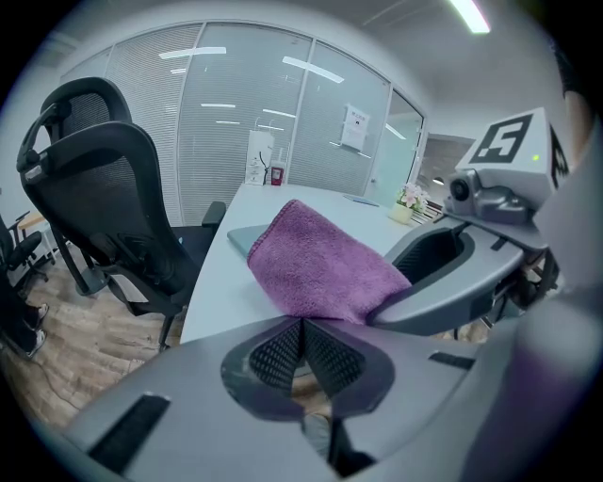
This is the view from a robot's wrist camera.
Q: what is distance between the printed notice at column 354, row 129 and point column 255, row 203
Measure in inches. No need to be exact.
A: 64in
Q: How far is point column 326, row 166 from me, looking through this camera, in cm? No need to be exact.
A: 142cm
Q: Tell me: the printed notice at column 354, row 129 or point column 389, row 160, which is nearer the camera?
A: The printed notice at column 354, row 129
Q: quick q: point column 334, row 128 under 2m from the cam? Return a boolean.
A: True
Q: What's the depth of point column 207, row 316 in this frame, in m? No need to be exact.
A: 0.10m
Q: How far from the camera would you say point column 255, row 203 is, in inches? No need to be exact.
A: 16in
